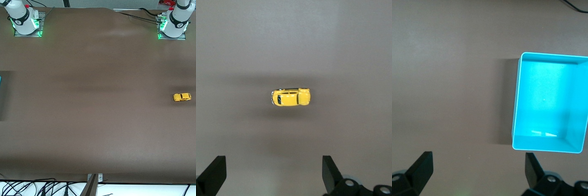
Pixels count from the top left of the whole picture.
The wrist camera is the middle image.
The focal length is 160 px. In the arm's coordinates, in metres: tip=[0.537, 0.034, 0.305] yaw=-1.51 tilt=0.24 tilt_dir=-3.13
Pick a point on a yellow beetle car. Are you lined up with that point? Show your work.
Yellow beetle car: at (291, 97)
Where the gripper would land: (282, 82)
Offset right in the image: about 0.023 m
Offset up in the image: about -0.032 m
Image right, in the arm's axes = (cos(yaw), sin(yaw)) = (cos(-1.51), sin(-1.51)) = (0.061, -0.998)
Image up, in the arm's axes = (-sin(yaw), cos(yaw)) = (0.998, 0.061)
Move = offset right * image right + offset up * image up = 0.023 * (0.061, -0.998) + (-0.032) * (0.998, 0.061) = (-0.031, -0.025) m
New position = tip + move = (0.537, 0.034) + (-0.031, -0.025) = (0.506, 0.009) m
Distance to move = sqrt((-0.031)^2 + (-0.025)^2) = 0.040 m
Lined up (within 0.02 m)? 0.040 >= 0.02, so no
